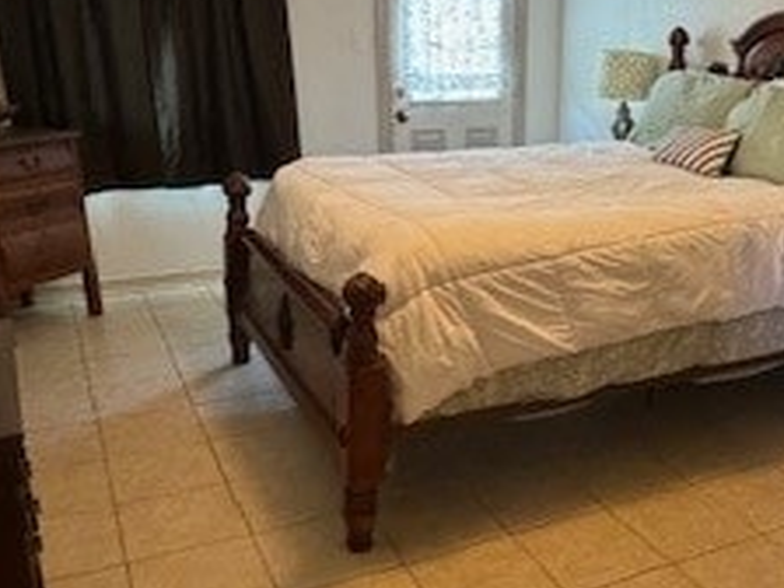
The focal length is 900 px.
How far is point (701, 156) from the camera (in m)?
3.613
